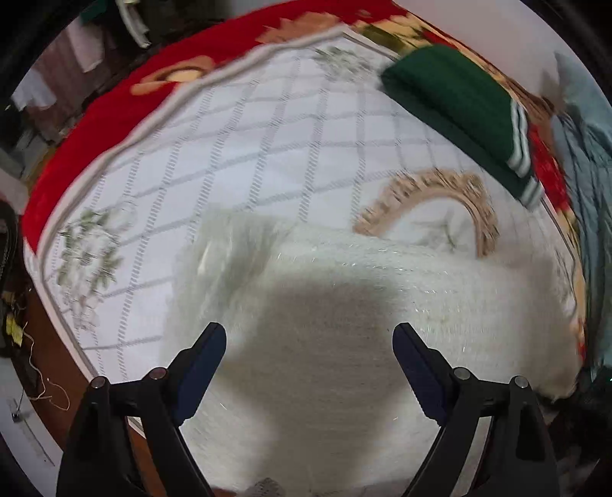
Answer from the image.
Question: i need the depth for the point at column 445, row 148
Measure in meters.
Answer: The camera sees the point at column 445, row 148 at a depth of 0.275 m.

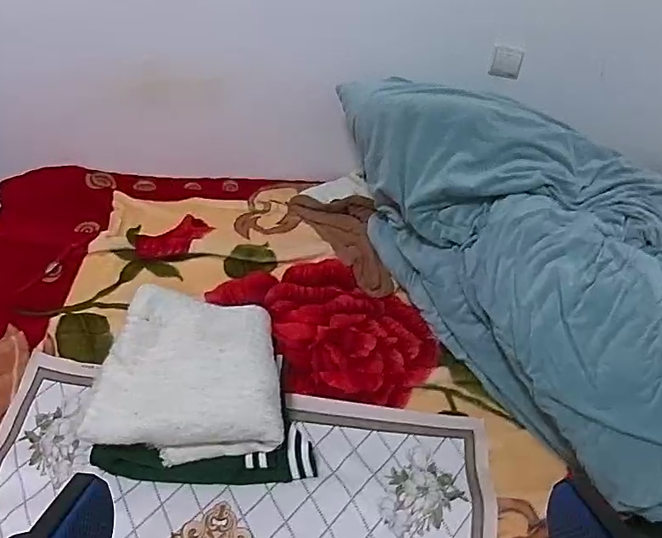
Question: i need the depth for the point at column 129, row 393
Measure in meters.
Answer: The camera sees the point at column 129, row 393 at a depth of 0.851 m.

